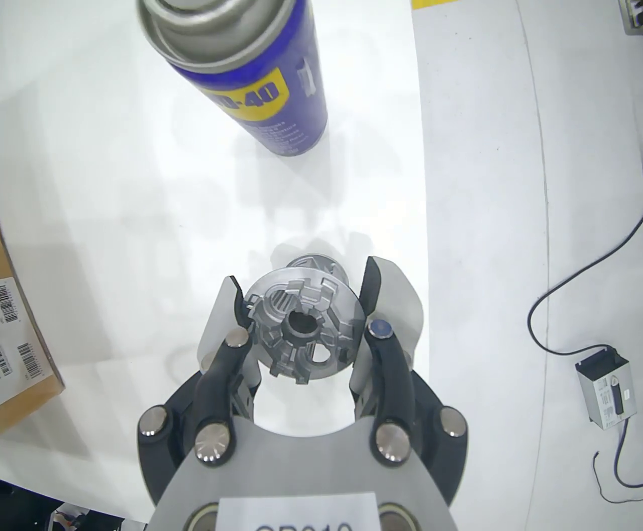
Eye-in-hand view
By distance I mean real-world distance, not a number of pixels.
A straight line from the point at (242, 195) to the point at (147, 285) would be 10.3 cm long.
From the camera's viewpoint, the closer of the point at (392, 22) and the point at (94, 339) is the point at (392, 22).
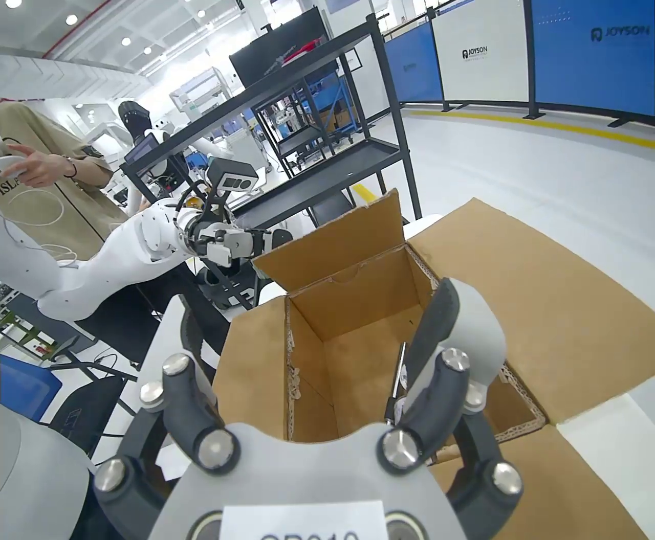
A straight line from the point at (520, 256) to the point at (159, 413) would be 34.5 cm long.
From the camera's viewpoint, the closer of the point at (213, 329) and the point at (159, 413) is the point at (159, 413).
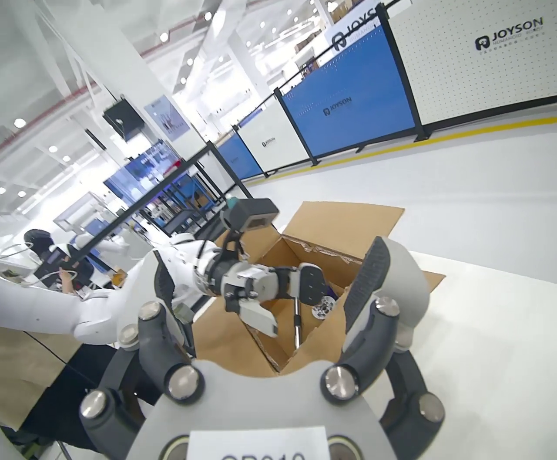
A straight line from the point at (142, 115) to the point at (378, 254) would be 451.3 cm long.
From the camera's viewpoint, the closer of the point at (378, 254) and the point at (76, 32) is the point at (378, 254).
